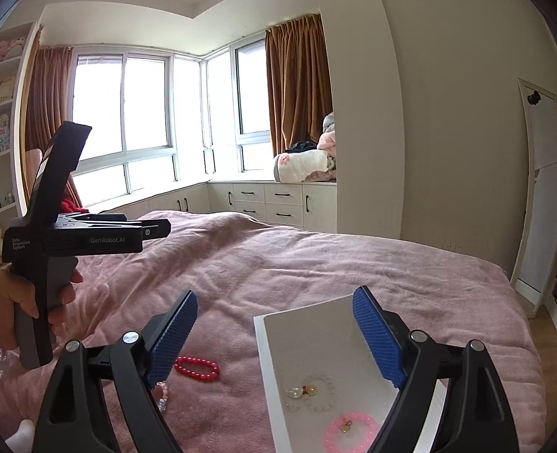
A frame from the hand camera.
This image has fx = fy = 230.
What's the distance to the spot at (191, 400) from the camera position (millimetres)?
It's about 248 millimetres away.
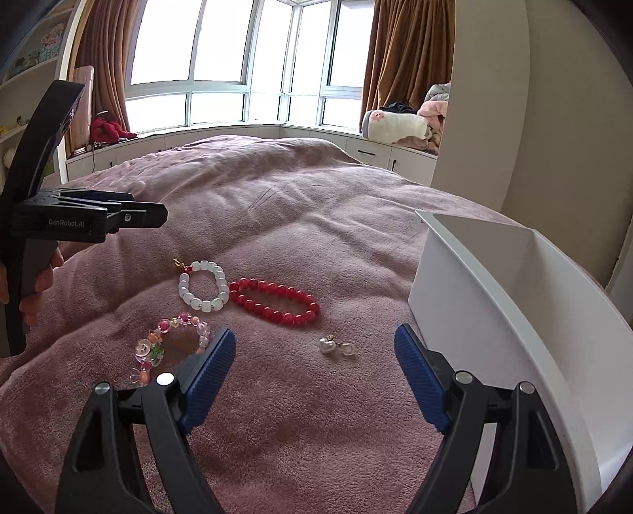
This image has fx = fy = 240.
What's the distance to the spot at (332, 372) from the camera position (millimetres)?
It's about 160 millimetres away.
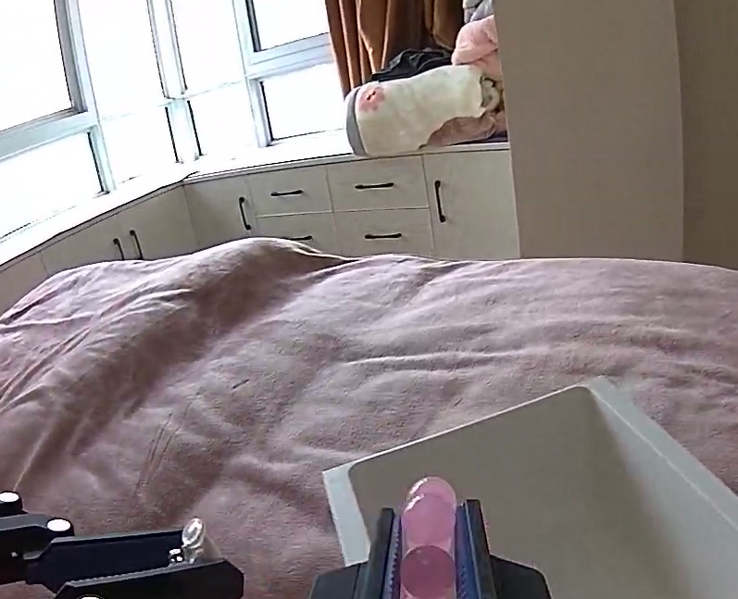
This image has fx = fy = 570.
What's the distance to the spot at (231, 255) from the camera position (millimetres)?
It's about 836 millimetres away.
